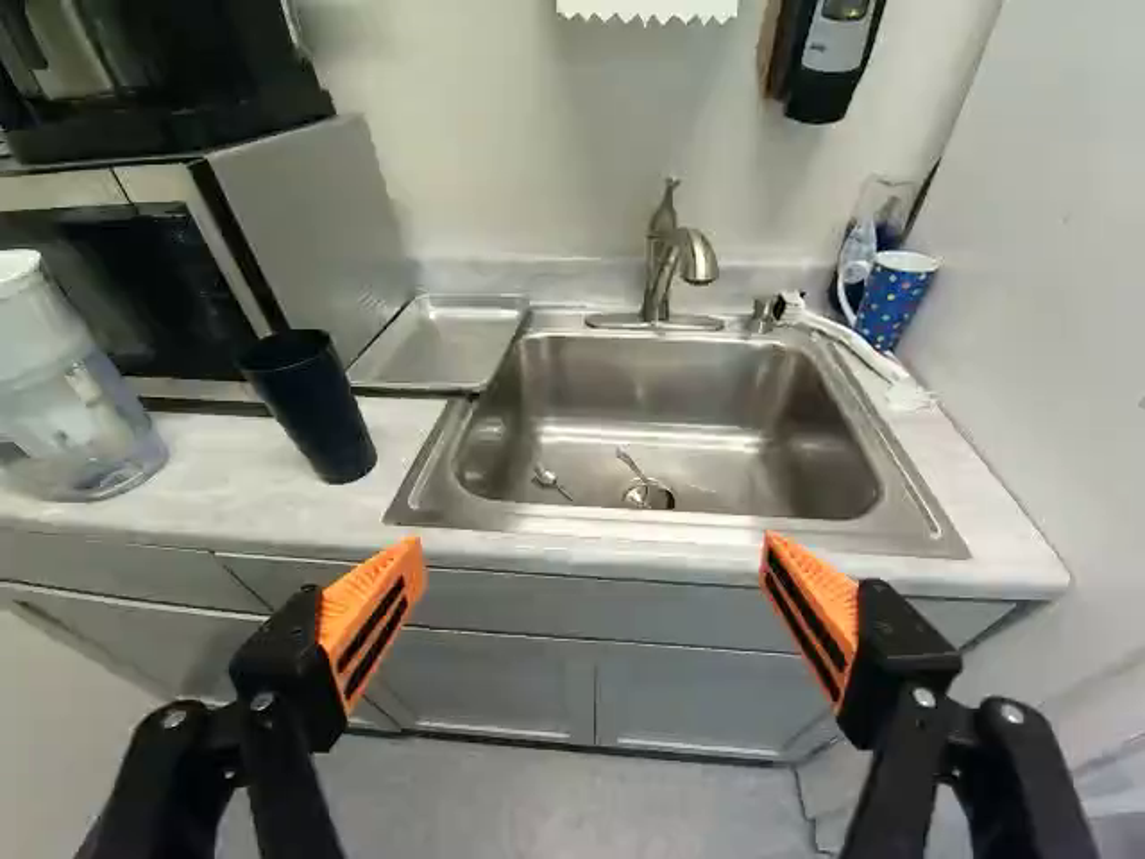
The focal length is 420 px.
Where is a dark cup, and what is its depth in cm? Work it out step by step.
Position in the image: (315, 408)
Endpoints: (275, 333), (349, 482)
Size in pixels = √((349 - 275)² + (482 - 333)²) = 166 px
Physical size ≈ 17.3 cm
Distance = focal length × physical size / size in pixels = 420 × 17.3 / 166 = 43.8 cm
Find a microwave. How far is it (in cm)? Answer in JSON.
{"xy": [315, 226], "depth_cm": 51.4}
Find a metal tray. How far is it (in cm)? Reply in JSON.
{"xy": [442, 339], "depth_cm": 72.0}
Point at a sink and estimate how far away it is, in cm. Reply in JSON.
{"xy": [754, 423], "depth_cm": 77.7}
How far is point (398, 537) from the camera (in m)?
0.438
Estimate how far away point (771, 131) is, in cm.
63.8
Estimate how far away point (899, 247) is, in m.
0.681
